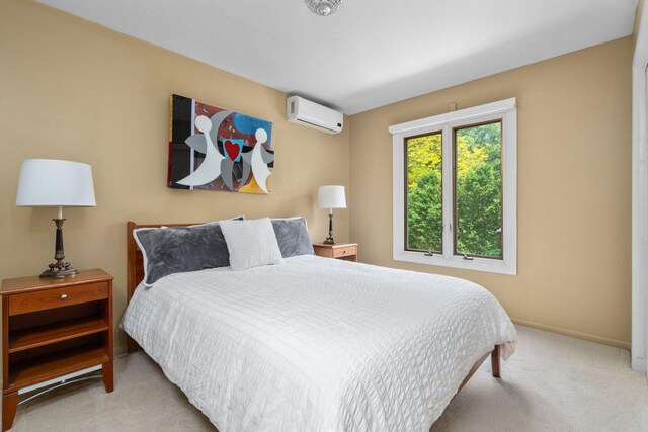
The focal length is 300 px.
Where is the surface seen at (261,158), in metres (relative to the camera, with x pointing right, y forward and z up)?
(-0.68, 3.31, 0.63)

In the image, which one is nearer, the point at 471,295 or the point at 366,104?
the point at 471,295

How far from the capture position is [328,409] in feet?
3.03

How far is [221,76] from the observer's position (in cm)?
304

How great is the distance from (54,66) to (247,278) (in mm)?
2021

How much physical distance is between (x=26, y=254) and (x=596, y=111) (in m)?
4.49

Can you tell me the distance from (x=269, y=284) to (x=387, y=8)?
2058mm

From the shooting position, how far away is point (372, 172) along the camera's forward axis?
426 cm

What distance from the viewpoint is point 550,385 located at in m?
1.97

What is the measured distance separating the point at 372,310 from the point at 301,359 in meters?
0.50

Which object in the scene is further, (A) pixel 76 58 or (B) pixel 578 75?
(B) pixel 578 75

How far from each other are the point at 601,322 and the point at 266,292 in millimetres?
2840

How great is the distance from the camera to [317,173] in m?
4.04

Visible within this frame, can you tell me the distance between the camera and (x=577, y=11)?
216 cm

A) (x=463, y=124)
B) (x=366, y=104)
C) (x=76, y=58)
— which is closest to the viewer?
(x=76, y=58)

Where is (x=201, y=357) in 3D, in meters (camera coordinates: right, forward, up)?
(-0.58, 1.45, -0.67)

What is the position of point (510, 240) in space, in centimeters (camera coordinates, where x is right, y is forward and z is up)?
(188, 307, -24)

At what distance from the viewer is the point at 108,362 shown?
192 centimetres

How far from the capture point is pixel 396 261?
13.2 feet

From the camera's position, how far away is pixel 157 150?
263 centimetres

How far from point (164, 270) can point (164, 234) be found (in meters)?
0.29

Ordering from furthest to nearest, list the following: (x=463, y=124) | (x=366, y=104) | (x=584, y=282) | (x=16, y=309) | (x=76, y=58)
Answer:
(x=366, y=104), (x=463, y=124), (x=584, y=282), (x=76, y=58), (x=16, y=309)
